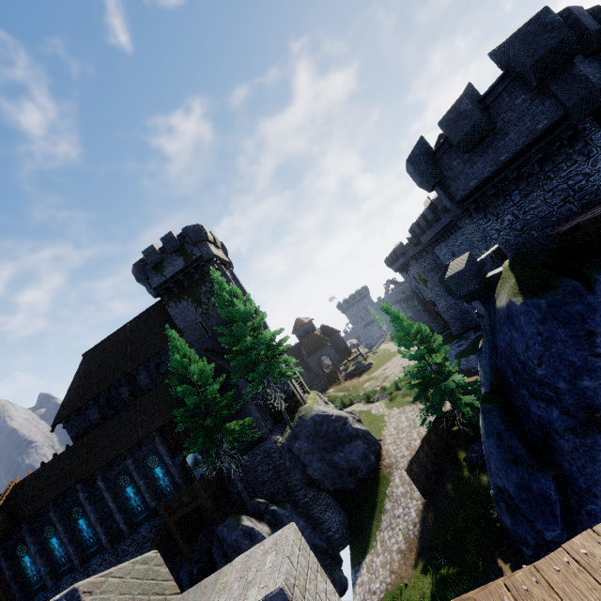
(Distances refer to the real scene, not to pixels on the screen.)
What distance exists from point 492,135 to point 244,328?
1699cm

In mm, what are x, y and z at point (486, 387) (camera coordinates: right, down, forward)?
(9479, 4417, 15281)

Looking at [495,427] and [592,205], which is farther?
[495,427]

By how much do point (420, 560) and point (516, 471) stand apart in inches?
295

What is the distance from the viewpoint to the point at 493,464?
44.3 feet

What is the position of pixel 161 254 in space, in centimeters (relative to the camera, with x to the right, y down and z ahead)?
(-1332, -438, 2891)

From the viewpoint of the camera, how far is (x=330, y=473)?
21375 mm

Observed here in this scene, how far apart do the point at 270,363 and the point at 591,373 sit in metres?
16.5

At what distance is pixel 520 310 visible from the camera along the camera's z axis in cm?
1138

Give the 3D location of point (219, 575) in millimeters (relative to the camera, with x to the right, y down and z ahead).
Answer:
(-1026, 3471, 3797)

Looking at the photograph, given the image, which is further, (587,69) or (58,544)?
(58,544)

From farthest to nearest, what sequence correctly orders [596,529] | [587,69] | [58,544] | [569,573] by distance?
[58,544]
[587,69]
[596,529]
[569,573]

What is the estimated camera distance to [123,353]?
3020cm

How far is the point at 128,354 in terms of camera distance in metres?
29.8

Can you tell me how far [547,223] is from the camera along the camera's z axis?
1224 cm

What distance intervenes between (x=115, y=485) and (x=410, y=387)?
2534 centimetres

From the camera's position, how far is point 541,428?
11.6 meters

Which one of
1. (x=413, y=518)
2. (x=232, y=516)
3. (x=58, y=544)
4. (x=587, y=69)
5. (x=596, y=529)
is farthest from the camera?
(x=58, y=544)

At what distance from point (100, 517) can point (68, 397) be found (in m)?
11.8

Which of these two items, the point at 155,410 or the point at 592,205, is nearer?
the point at 592,205

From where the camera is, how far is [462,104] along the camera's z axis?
11.8m

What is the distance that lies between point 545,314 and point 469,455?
514 inches

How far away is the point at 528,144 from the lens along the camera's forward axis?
440 inches
